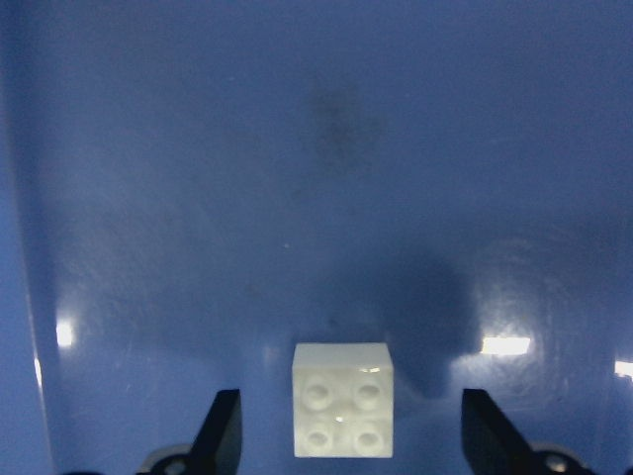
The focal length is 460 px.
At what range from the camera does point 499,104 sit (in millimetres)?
155

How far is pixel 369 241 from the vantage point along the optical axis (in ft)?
0.538

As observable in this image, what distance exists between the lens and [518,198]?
0.525 ft

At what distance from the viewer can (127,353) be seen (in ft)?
0.571

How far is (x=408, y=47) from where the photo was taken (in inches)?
6.00

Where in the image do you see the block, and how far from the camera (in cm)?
[343,401], 15.4 cm

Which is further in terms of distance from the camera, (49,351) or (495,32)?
(49,351)

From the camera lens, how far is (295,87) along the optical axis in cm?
15.6

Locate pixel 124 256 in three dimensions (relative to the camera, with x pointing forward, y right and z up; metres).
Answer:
(0.168, -0.071, -0.006)

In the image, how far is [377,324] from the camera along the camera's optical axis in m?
0.169

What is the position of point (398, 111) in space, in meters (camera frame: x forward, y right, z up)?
(0.156, 0.027, 0.044)

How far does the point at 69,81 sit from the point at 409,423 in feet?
0.572

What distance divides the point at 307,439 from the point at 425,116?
0.118 meters

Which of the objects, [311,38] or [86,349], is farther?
[86,349]

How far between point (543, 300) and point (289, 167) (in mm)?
103

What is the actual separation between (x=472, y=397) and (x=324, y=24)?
5.09 inches

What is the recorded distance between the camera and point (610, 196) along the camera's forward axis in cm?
15.9

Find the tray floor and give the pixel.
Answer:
[298,148]
